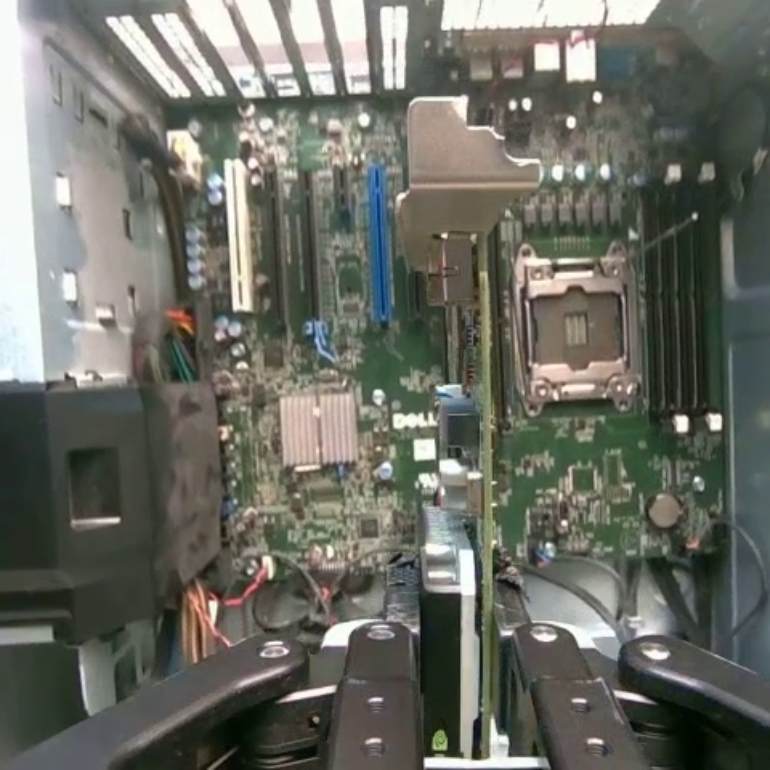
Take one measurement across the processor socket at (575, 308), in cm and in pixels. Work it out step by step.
True span ~ 8.7 cm
Opposite edges: (573, 258), (579, 400)
Span in the image = sqrt((579 - 573)**2 + (400 - 258)**2) = 142 px
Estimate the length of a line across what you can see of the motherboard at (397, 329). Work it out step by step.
True span ~ 31.6 cm
Opposite edges: (207, 349), (717, 296)
Span in the image = sqrt((717 - 207)**2 + (349 - 296)**2) = 513 px
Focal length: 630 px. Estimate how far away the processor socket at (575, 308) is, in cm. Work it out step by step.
Depth = focal length * true span / span in the image = 630 * 8.7 / 142 = 38.6 cm
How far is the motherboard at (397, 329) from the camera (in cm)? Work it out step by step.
Depth = focal length * true span / span in the image = 630 * 31.6 / 513 = 38.8 cm
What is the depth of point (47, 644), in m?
0.258
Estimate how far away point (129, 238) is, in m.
0.323
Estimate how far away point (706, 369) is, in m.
0.392
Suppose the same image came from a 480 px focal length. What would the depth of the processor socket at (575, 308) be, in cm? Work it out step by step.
Depth = focal length * true span / span in the image = 480 * 8.7 / 142 = 29.4 cm
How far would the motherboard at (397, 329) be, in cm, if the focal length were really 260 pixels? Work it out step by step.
Depth = focal length * true span / span in the image = 260 * 31.6 / 513 = 16.0 cm
